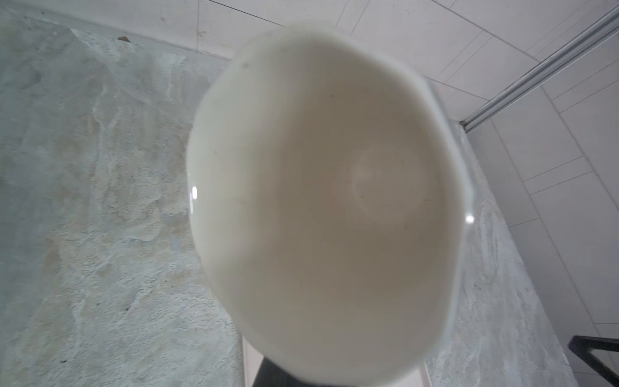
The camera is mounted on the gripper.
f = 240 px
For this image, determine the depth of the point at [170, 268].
approx. 27.5 centimeters
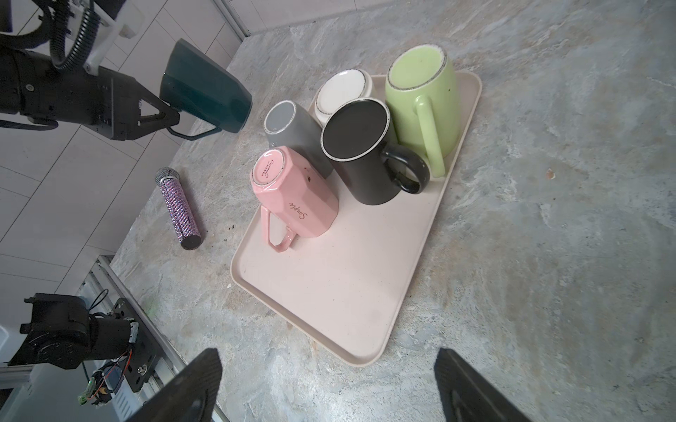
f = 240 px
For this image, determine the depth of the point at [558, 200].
approx. 23.7 centimeters
